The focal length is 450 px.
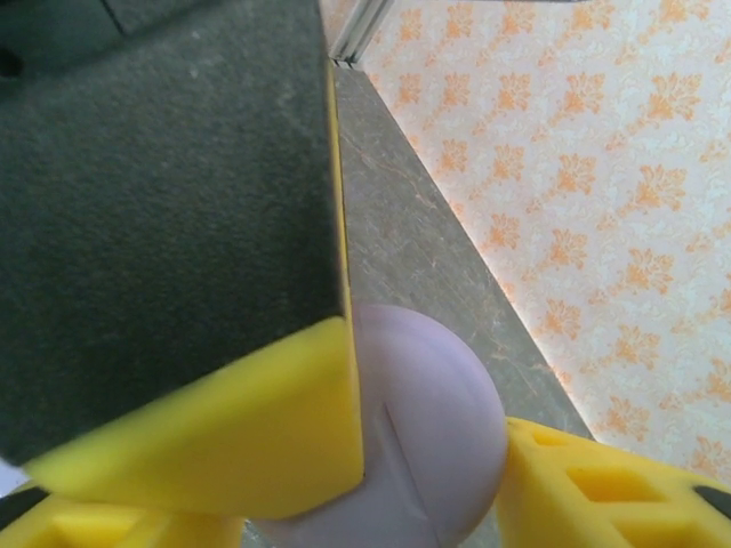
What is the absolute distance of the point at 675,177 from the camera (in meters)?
0.48

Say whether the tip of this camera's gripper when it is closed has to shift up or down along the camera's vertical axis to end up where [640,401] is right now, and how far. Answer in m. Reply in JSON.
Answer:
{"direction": "down", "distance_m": 0.124}

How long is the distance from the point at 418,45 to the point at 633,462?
74.0 centimetres

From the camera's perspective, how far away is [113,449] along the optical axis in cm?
5.1

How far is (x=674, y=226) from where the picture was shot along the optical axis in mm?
487

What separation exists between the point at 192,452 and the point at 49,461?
0.01 m

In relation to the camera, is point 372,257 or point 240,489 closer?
point 240,489

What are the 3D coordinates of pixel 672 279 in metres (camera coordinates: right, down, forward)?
(0.339, 0.010, 0.496)

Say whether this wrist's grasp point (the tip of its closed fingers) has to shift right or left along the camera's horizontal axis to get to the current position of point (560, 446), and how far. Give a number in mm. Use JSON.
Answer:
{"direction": "right", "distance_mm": 32}

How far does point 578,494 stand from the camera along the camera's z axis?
0.06m

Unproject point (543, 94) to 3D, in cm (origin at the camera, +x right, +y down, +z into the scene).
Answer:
(22.2, -22.7, 57.1)

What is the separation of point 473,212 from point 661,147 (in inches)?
9.93

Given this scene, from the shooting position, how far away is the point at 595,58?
20.48 inches

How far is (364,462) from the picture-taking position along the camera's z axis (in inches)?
2.74

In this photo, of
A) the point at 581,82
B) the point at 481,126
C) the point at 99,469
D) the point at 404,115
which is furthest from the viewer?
the point at 404,115

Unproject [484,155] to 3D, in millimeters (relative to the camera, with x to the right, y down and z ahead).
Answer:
(165, -165, 642)

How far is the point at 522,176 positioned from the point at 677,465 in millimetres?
397

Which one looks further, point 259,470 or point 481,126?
point 481,126

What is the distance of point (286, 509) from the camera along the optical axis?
0.07 metres

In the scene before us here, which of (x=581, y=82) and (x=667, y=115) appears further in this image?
(x=581, y=82)

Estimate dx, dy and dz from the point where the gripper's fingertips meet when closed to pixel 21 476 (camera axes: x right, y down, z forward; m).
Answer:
(-0.200, 0.083, 0.160)

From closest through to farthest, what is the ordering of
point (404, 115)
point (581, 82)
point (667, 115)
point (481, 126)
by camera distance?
point (667, 115) → point (581, 82) → point (481, 126) → point (404, 115)

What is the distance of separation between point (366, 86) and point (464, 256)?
0.34 metres

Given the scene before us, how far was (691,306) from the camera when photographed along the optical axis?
0.49 meters

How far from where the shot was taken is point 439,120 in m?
0.69

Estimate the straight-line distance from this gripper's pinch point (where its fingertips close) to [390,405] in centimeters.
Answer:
2.9

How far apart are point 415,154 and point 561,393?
1.314ft
